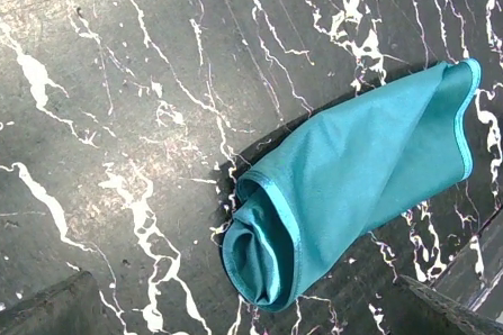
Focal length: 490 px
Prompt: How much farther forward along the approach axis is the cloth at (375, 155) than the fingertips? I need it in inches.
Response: 7.6 inches

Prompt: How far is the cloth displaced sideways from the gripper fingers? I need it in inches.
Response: 3.8 inches right

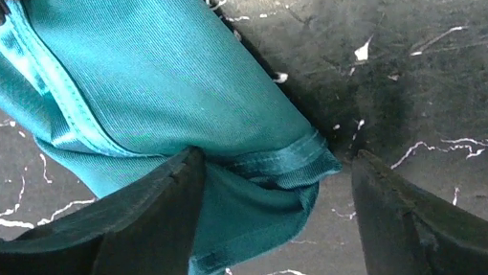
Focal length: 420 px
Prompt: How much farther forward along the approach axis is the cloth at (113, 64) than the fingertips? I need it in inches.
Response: 0.8 inches

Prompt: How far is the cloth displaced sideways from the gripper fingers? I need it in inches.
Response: 2.2 inches left

